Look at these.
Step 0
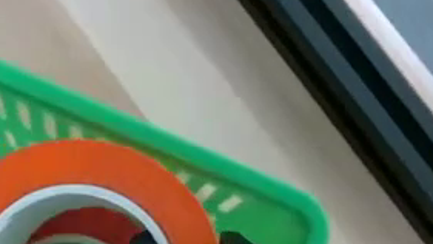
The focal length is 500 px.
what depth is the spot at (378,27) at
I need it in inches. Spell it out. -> Eight inches.
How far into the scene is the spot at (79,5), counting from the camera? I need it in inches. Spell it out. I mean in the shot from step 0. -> Seven inches.
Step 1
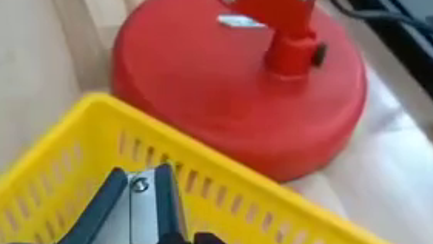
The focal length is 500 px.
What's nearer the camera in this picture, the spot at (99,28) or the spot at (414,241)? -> The spot at (414,241).
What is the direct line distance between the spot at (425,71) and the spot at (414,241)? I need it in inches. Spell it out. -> Five inches.
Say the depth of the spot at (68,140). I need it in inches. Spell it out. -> Eight inches.
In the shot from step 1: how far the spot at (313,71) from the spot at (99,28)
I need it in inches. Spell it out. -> Five inches.
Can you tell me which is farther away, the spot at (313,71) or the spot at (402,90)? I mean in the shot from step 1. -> The spot at (402,90).
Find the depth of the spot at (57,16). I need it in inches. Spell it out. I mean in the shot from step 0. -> Seven inches.
